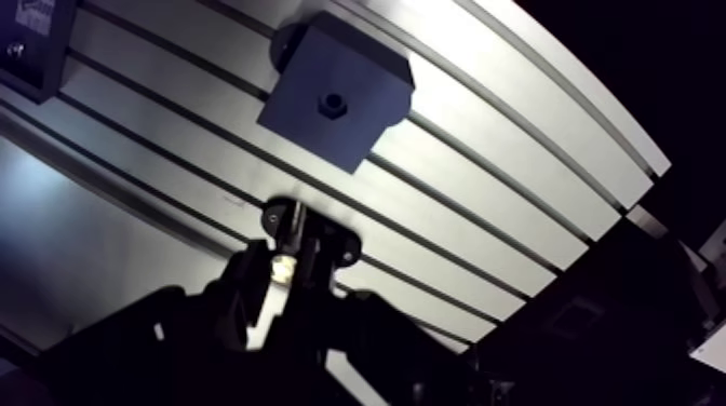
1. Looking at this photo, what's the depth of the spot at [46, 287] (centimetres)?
47.5 cm
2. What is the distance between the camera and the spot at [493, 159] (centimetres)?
34.2 cm
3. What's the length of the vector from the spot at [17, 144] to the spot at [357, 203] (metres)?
0.384 m
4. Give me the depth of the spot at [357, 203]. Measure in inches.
15.2 in
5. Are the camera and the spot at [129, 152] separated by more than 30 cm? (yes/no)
yes
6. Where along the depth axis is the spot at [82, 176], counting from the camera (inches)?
14.5 in
